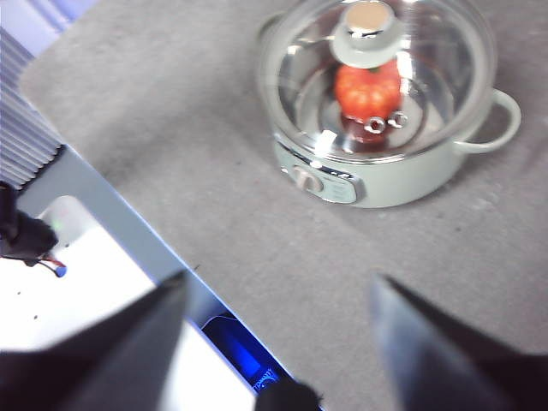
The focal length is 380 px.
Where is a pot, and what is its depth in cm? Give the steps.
Location: (385, 183)
Endpoints: (263, 104), (517, 104)
Apparent size = 517 - 263 = 254 px
Real size: about 24.9 cm
Depth = focal length * real size / apparent size = 380 * 24.9 / 254 = 37.3 cm
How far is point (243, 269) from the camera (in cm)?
49.2
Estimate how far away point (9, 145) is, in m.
1.41
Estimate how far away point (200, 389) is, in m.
0.44
